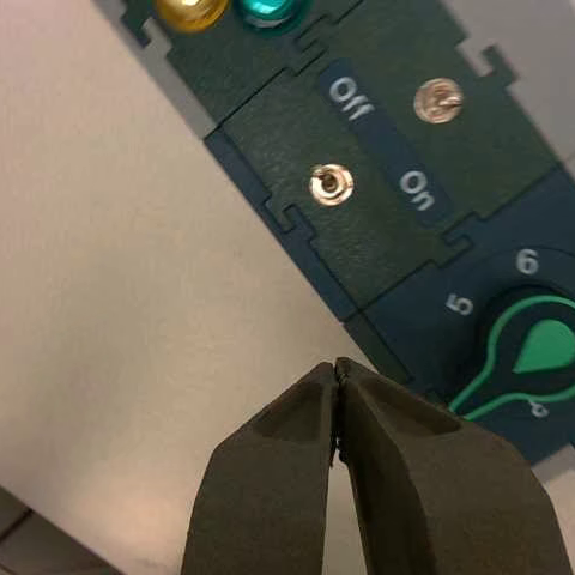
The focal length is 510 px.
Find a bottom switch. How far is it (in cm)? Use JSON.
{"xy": [330, 185], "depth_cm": 21.2}
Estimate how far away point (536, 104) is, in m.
0.196
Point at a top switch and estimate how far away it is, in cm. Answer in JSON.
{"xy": [437, 98], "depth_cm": 20.1}
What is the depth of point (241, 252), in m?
0.312
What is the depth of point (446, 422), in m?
0.094
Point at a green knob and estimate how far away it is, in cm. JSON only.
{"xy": [545, 347], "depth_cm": 18.9}
